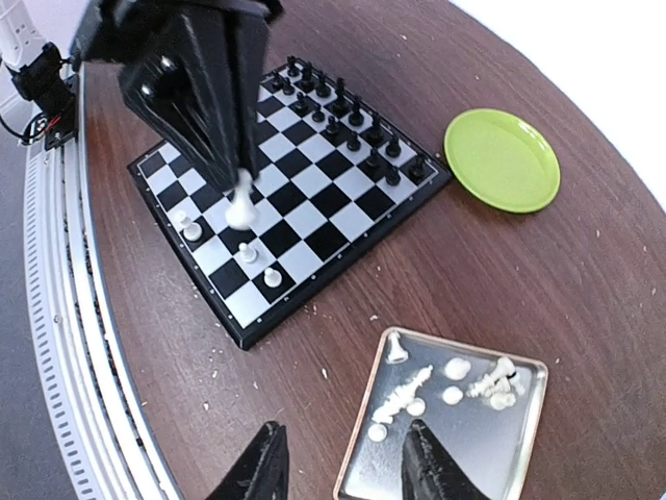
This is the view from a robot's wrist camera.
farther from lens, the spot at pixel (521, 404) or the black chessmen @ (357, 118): The black chessmen @ (357, 118).
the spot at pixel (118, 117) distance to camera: 0.446m.
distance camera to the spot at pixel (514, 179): 0.373m.
